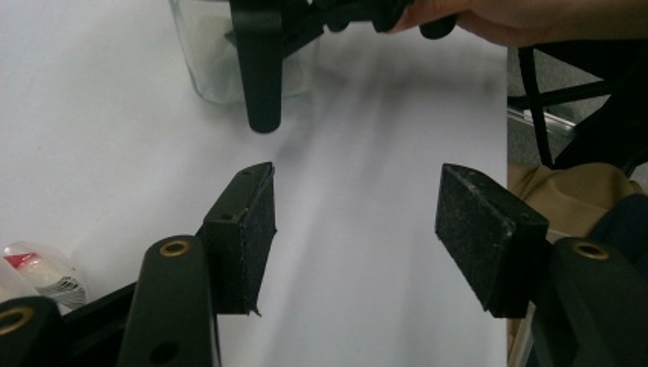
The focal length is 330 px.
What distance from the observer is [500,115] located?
0.831 ft

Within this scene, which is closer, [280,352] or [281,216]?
[280,352]

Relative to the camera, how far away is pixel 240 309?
7.5 cm

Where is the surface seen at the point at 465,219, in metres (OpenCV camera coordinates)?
(0.039, 0.010, 0.090)

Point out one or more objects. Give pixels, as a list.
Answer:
- glass wall (207,52)

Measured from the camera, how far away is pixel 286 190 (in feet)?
0.62

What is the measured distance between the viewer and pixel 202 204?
176 mm

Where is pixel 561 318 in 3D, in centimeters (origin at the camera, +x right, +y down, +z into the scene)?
(4.7, 2.7, 6.4)

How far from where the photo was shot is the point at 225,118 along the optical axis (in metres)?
0.20

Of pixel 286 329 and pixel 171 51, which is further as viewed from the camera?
pixel 171 51

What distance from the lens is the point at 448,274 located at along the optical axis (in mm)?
183

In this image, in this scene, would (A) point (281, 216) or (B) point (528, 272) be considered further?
(A) point (281, 216)

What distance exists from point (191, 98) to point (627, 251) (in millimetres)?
311

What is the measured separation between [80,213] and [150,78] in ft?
0.31

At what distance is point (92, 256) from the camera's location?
0.507ft

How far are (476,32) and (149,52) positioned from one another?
21.4 centimetres

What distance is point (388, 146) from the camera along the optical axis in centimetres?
21.8

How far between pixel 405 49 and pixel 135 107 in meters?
0.20
